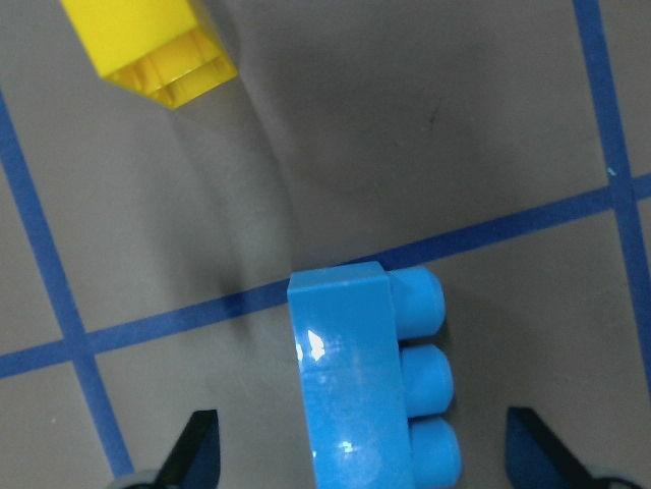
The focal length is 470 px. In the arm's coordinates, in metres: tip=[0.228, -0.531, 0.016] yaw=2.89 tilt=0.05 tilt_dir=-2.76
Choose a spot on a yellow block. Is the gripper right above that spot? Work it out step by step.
Yellow block: at (159, 48)
Where the gripper would land: (364, 415)
Offset right in the image ~ -0.061 m
Offset up in the image ~ 0.121 m
Image right, in the arm's axes = (cos(yaw), sin(yaw)) = (cos(2.89), sin(2.89)) = (-0.969, 0.249)
Image up, in the arm's axes = (-sin(yaw), cos(yaw)) = (-0.249, -0.969)
Move = offset right * image right + offset up * image up = -0.061 * (-0.969, 0.249) + 0.121 * (-0.249, -0.969) = (0.029, -0.132) m
Goal = tip + move = (0.228, -0.531) + (0.029, -0.132) = (0.257, -0.663) m
Length of the move = sqrt(0.029**2 + (-0.132)**2) = 0.135 m
Lined up (within 0.02 m)? 0.135 >= 0.02, so no
